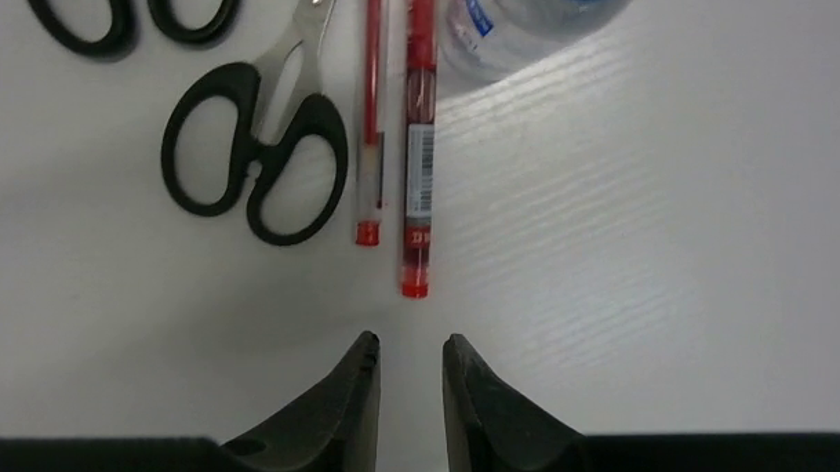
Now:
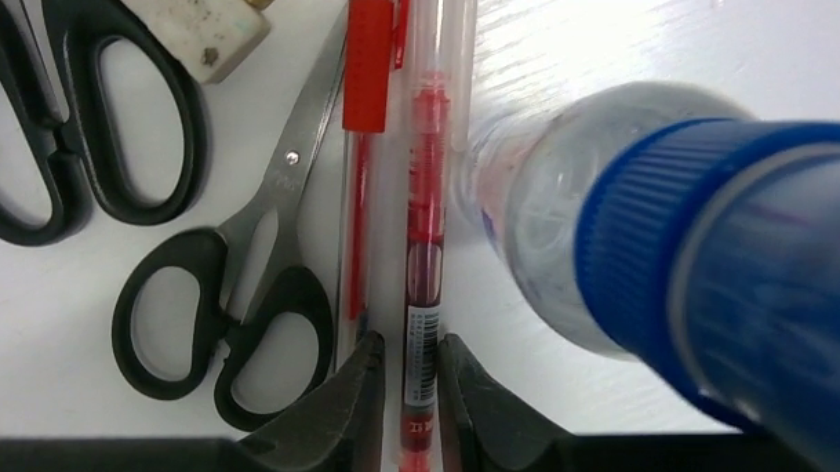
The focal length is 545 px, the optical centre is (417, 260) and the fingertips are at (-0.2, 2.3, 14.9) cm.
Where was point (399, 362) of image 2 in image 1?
[401, 179]
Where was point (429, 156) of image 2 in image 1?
out of view
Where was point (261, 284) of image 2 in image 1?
[288, 111]
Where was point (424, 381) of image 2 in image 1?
[423, 193]
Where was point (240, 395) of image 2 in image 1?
[269, 213]
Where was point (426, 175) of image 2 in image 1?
[421, 11]
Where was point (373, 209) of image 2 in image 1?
[382, 47]
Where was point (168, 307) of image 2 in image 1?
[208, 130]
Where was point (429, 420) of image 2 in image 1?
[428, 232]
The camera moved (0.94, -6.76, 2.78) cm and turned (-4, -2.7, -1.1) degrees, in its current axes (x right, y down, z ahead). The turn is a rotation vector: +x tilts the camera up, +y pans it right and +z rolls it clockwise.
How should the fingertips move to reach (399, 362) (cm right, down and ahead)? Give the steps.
In image 1: (401, 179)
Lens distortion: small
Without the rotation = (401, 179) rotated by (4, 2.7, 1.1) degrees = (429, 140)
Parallax in y = 140 − 362 = -222 px
Pixels from centre = 140 − 260 = -120 px
Depth = (focal length × move down − pixels from centre × move ahead) / parallax = (545 × (-6.76) − (-120) × 2.78) / (-222) = (-3684.2 − (-333.6)) / (-222) = -3350.6 / (-222) = 15.1 cm
Right of the camera = (x − centre x) × depth / focal length = (399 − 417) × 15.1 / 545 = -0.5 cm
Down from the camera = (y − centre y) × depth / focal length = (362 − 260) × 15.1 / 545 = 2.8 cm
Offset = (right, down, depth) − fingertips = (-0.5, 2.8, 15.1) − (-0.2, 2.3, 14.9) = (-0.3, 0.5, 0.2) cm
Is that point where the fingertips would close? yes
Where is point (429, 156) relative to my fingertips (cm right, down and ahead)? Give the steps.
In image 1: out of view, so can't triangulate
Estimated depth ≈ 13.0 cm
Right of the camera = (x − centre x) × depth / focal length = (429 − 417) × 13.0 / 545 = 0.3 cm
Down from the camera = (y − centre y) × depth / focal length = (156 − 260) × 13.0 / 545 = -2.5 cm
Offset = (right, down, depth) − fingertips = (0.3, -2.5, 13.0) − (-0.2, 2.3, 14.9) = (0.5, -4.8, -1.9) cm
Is that point where the fingertips would close? no
